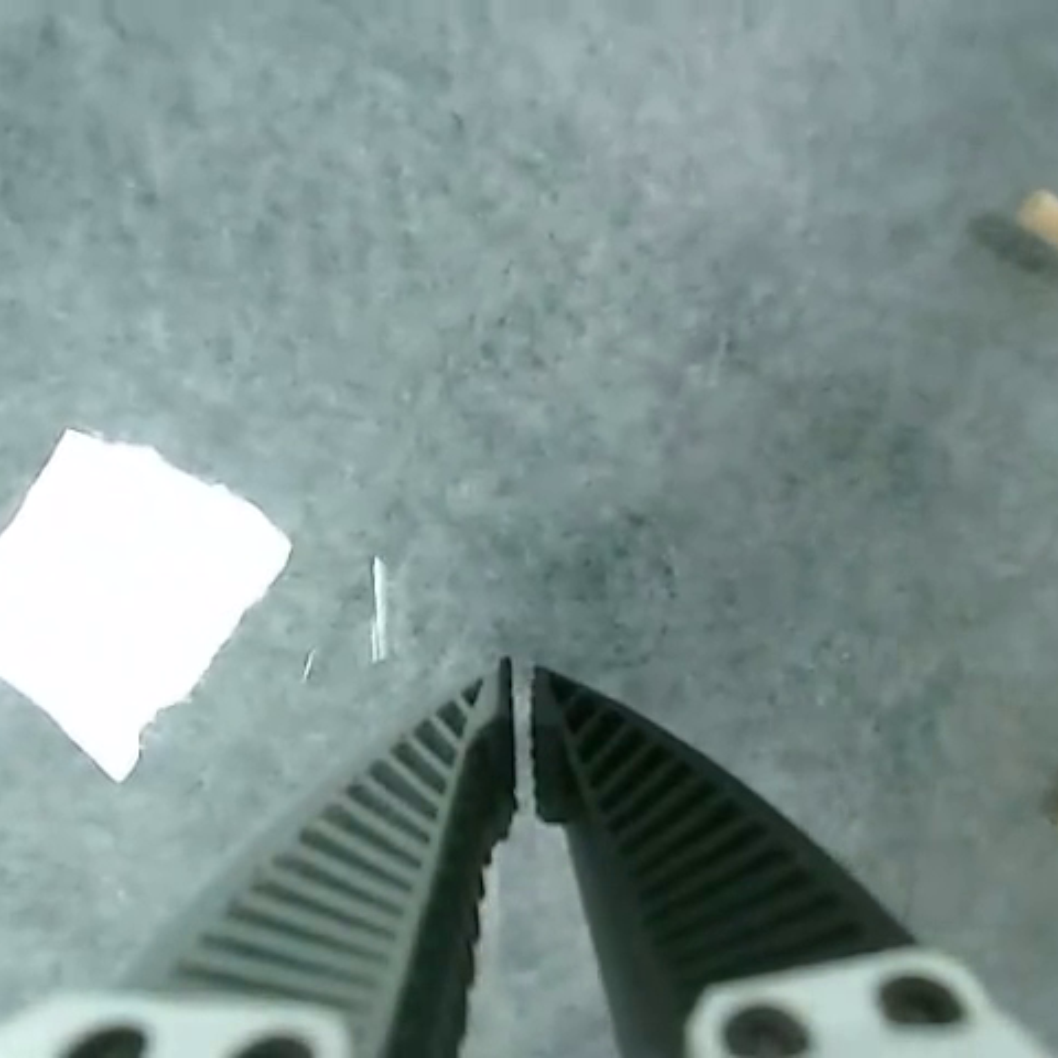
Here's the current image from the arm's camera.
check: width of the white paper scrap < 51 mm? Reply YES or NO. Answer: YES
